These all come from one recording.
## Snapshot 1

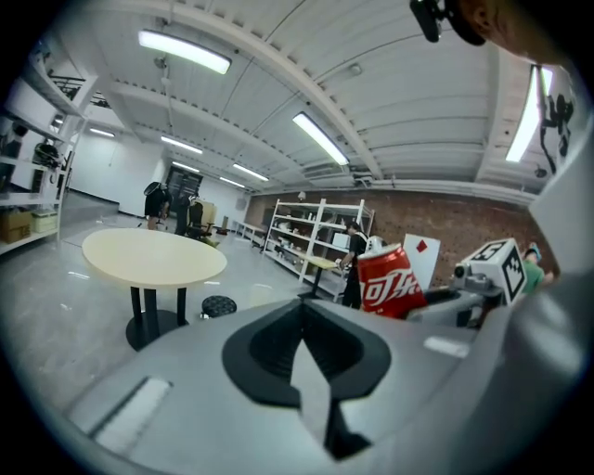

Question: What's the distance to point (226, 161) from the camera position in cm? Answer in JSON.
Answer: {"result_cm": 405}

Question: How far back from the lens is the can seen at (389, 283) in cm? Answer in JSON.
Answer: {"result_cm": 13}

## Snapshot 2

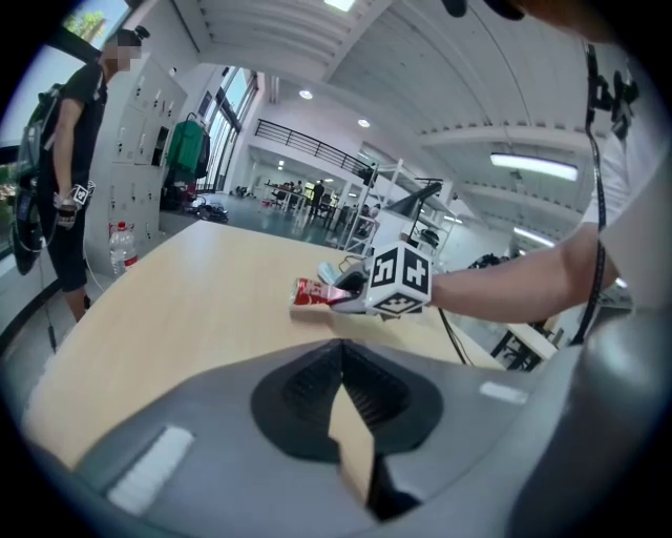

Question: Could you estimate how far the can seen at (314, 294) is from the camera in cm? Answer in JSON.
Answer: {"result_cm": 31}

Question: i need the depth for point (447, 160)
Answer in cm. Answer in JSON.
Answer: {"result_cm": 251}

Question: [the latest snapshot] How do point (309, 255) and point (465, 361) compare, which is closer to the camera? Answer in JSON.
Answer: {"result": "point (465, 361)"}

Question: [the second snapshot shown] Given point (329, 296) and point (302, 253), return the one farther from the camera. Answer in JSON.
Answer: {"result": "point (302, 253)"}

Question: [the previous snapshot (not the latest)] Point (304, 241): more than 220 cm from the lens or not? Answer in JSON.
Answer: {"result": true}

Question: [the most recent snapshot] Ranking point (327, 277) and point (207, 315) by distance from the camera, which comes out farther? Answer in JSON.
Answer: {"result": "point (327, 277)"}

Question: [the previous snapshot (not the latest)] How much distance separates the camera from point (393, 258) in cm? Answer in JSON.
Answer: {"result_cm": 14}

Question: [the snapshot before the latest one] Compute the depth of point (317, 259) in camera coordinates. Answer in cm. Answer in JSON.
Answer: {"result_cm": 240}

